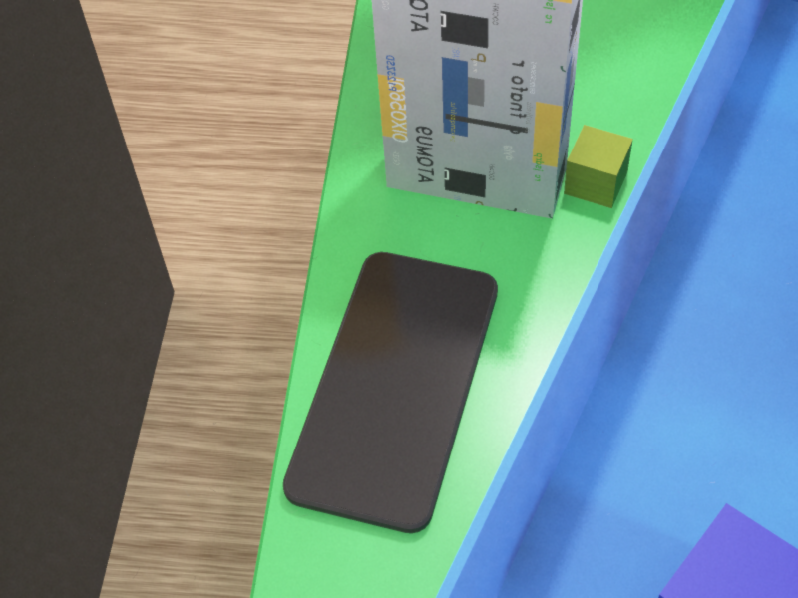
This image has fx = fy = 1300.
[request] Depth to the surface at column 246, row 420, please.
(A) 4303 mm
(B) 6967 mm
(C) 1642 mm
(D) 2658 mm
[reply] (C) 1642 mm
[request] Give me the depth of the block at column 598, row 165.
(A) 503 mm
(B) 725 mm
[reply] (B) 725 mm
[request] Need depth of the phone at column 392, row 393 from the camera.
(A) 672 mm
(B) 973 mm
[reply] (A) 672 mm
[request] What's the distance to the surface at column 333, row 431 from the camera position?
(A) 469 mm
(B) 661 mm
[reply] (B) 661 mm
